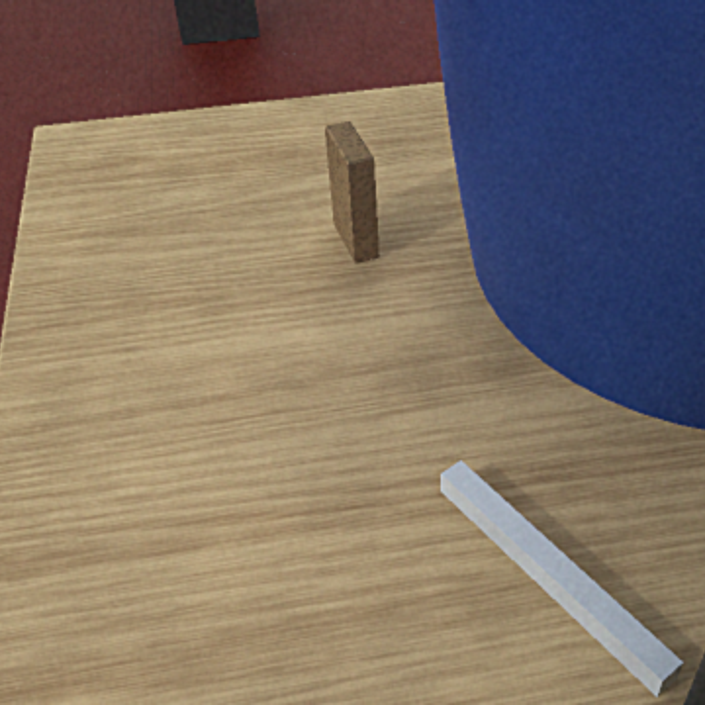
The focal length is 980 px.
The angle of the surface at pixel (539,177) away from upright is 7°.
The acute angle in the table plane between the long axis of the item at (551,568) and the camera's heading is 33°.
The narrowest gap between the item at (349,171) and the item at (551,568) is 11.9 cm.
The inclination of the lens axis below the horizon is 45°.
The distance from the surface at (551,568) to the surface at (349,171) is 17.1 cm.
